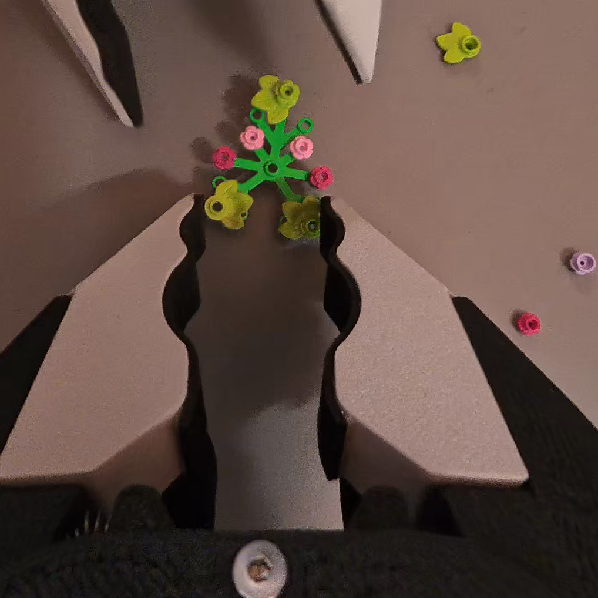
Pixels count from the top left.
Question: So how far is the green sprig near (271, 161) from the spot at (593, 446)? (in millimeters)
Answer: Close to 111 millimeters.

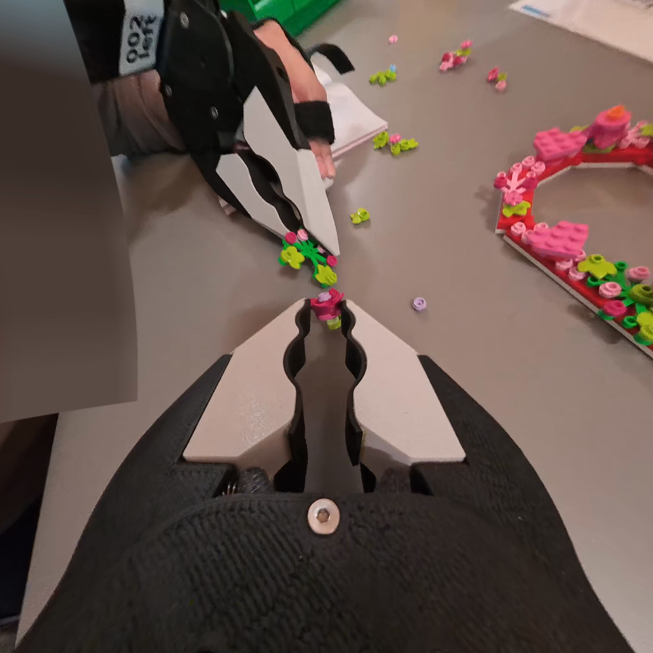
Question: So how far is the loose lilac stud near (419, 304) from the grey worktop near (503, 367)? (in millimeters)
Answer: Close to 55 millimeters.

